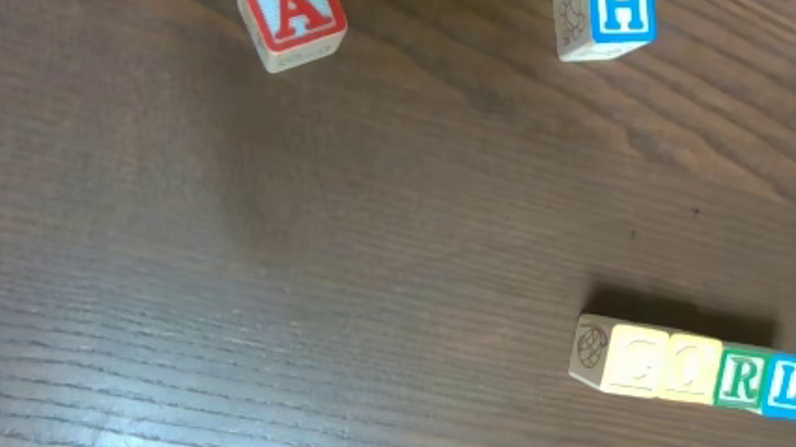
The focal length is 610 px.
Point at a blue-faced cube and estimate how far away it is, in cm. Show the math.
Pixel: (606, 17)
Endpoints: (553, 15), (654, 8)
Apparent size = sqrt((654 - 553)**2 + (15 - 8)**2) = 101 px
True size ~ 4.1 cm
Distance from the camera = focal length * true size / apparent size = 610 * 4.1 / 101 = 24.8 cm
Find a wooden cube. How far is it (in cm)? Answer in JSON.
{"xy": [290, 6], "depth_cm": 20.4}
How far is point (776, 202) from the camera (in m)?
0.32
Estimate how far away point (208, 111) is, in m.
0.23
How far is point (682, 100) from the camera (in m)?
0.29
